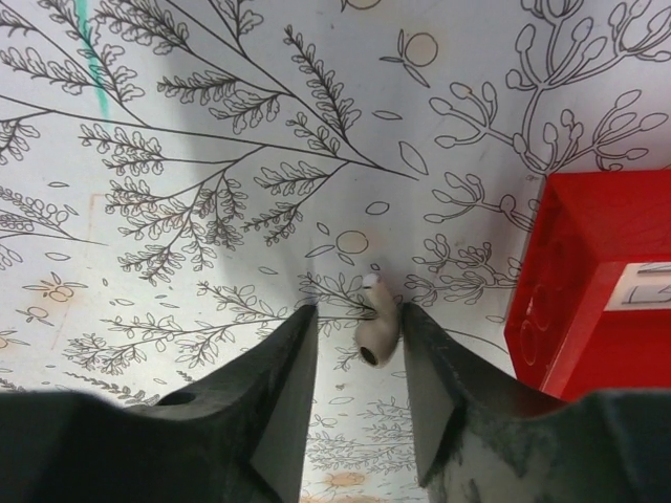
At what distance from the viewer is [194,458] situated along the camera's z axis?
48 millimetres

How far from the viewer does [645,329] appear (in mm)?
143

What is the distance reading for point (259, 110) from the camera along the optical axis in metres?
0.104

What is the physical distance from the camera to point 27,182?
0.391ft

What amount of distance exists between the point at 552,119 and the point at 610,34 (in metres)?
0.020

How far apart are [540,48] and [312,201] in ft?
0.208

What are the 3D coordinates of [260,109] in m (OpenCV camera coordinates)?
(-0.017, -0.032, 0.104)

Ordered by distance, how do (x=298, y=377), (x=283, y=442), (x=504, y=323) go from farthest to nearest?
(x=504, y=323)
(x=298, y=377)
(x=283, y=442)

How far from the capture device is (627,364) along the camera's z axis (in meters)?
0.137

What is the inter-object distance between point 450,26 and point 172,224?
0.086 meters

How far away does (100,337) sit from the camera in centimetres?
16.2

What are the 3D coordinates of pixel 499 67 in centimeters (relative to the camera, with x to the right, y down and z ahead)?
(3.5, -3.9, 9.5)

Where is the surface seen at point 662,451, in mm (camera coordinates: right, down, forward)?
(22, 14, 29)

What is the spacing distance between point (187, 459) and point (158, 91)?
0.082 metres

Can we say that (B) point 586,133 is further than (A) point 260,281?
No

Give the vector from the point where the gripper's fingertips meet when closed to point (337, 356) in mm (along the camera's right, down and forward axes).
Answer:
(-7, 19, 18)

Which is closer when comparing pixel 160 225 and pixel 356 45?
pixel 356 45

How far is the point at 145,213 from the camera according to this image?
12.5 cm

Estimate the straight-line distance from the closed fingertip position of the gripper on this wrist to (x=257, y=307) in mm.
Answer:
33

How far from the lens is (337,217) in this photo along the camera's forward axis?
0.123 meters

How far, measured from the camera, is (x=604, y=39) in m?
0.090

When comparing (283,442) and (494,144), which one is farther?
(494,144)

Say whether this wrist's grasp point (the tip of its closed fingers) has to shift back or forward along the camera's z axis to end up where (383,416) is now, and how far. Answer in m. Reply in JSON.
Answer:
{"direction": "forward", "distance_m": 0.047}

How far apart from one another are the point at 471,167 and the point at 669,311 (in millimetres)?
93

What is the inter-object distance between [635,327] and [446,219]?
8.0cm

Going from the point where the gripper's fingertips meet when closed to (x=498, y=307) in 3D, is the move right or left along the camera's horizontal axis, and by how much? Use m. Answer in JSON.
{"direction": "right", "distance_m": 0.046}

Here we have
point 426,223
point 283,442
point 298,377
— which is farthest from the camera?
point 426,223
